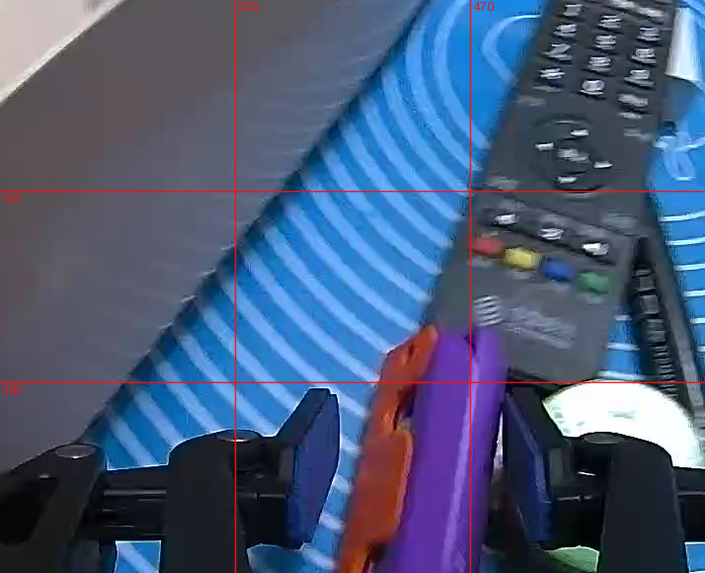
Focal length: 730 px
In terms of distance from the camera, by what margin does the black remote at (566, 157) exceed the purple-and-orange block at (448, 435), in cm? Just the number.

7.9

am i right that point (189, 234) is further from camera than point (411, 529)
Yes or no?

Yes.

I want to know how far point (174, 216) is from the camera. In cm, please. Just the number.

16.7

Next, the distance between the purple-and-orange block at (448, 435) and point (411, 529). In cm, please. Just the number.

1.9

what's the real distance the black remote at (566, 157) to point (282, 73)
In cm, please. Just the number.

8.9

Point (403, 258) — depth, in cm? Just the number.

22.4

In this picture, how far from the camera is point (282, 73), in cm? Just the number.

17.6

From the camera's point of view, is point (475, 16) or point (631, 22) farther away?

point (475, 16)

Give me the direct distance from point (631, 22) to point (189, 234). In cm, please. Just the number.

16.8

